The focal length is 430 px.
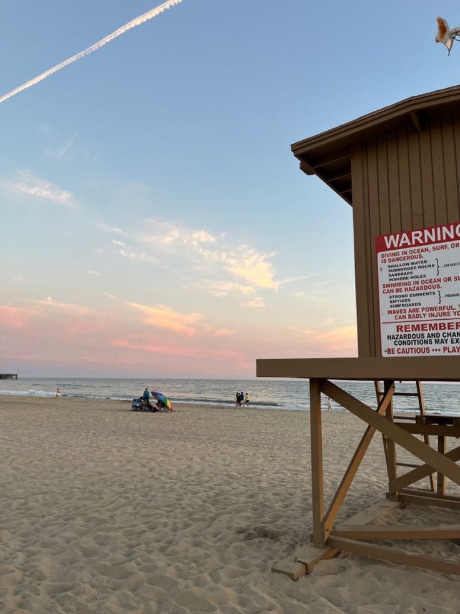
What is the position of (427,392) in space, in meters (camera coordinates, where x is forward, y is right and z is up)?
(64.19, 29.73, -12.91)

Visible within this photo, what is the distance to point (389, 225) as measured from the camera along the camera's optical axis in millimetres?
4895

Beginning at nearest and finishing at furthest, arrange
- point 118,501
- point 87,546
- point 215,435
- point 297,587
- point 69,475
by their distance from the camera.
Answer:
point 297,587, point 87,546, point 118,501, point 69,475, point 215,435

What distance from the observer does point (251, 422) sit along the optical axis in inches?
834

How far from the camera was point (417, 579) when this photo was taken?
4086mm

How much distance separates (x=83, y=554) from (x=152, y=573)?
3.15 ft

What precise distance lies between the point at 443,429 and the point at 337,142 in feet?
12.9

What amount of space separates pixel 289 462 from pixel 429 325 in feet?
22.9

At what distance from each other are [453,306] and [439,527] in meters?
2.69

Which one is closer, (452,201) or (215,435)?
(452,201)

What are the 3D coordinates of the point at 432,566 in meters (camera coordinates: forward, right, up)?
(4.07, 1.94, -2.47)

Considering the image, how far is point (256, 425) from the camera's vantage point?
63.6 feet

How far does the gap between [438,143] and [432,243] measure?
1.16 meters

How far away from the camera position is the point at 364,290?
4.96m

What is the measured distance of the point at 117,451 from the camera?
11.3 meters

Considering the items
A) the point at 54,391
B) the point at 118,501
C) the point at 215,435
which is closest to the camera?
the point at 118,501

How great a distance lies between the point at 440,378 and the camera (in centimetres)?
390

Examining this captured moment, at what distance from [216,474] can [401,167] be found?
678cm

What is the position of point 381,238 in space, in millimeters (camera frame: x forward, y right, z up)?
(4914, 1750, 786)

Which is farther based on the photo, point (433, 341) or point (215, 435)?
point (215, 435)

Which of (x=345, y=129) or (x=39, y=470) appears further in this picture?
(x=39, y=470)

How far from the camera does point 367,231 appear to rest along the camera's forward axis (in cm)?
505

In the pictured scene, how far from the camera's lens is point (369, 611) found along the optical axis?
3545 mm
